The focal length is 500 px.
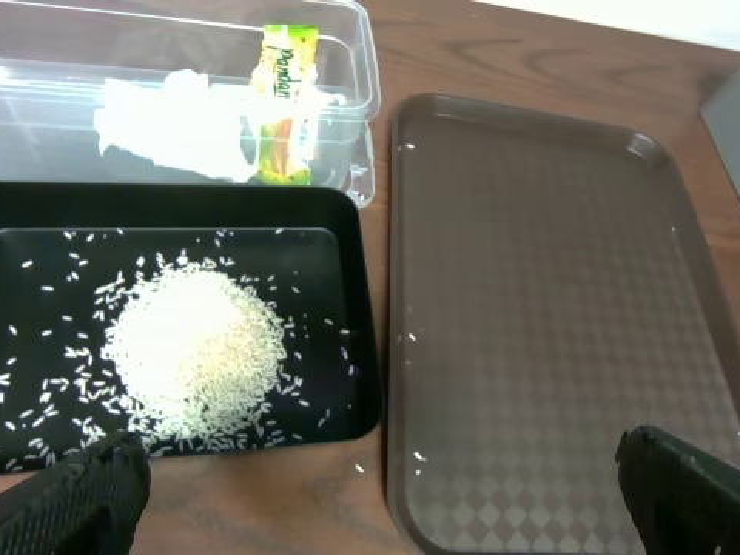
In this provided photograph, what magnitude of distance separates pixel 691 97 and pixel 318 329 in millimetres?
549

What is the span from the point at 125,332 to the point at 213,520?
13.5cm

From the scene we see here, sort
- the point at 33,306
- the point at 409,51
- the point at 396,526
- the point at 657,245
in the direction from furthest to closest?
the point at 409,51, the point at 657,245, the point at 33,306, the point at 396,526

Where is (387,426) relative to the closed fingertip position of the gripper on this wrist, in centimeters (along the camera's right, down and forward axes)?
(1.1, 6.6, 24.1)

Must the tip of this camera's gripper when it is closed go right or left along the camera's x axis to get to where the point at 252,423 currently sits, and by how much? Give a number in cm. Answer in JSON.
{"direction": "left", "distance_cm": 7.7}

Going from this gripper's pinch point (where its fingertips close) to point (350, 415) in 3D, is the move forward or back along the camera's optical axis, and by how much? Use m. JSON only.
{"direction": "forward", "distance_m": 0.243}

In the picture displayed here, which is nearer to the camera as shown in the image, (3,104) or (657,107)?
(3,104)

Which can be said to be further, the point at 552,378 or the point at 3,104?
the point at 552,378

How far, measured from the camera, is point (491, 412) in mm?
357

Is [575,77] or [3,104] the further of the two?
[575,77]

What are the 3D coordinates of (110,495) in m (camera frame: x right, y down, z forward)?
(-0.044, 0.037, 0.086)

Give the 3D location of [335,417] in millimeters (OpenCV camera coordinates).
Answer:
(-23, 93, 335)

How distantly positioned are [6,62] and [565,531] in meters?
0.555

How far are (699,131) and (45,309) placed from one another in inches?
26.20

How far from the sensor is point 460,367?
370mm

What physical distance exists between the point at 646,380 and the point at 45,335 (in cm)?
43.9

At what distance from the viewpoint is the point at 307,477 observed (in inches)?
12.43

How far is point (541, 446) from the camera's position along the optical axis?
35.1 cm

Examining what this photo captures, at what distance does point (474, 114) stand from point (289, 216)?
0.755 feet

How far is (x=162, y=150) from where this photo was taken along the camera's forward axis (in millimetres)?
367

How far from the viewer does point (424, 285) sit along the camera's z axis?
1.304 ft

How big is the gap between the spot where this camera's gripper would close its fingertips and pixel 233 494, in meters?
0.245

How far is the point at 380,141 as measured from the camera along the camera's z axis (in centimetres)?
46.8

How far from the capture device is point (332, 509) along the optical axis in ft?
1.015

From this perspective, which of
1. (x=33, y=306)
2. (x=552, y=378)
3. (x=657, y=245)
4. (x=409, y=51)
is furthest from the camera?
(x=409, y=51)

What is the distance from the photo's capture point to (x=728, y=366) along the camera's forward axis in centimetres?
41.1

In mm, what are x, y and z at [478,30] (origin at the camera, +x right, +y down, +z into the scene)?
(127, -289, 581)
